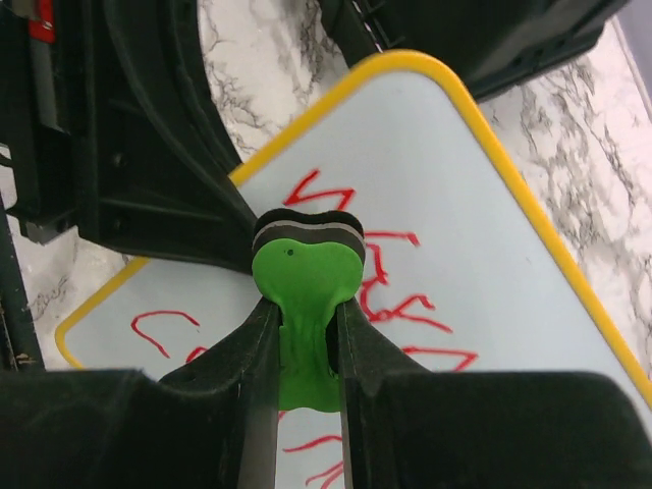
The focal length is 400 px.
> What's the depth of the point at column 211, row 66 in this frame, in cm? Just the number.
38.4
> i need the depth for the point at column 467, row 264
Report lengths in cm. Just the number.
17.1
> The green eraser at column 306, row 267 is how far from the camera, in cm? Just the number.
12.2
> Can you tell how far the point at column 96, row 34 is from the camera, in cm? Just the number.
12.6
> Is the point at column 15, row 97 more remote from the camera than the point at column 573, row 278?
no
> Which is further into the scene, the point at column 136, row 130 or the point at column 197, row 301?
point at column 197, row 301
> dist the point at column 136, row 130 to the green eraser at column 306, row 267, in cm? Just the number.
9.2
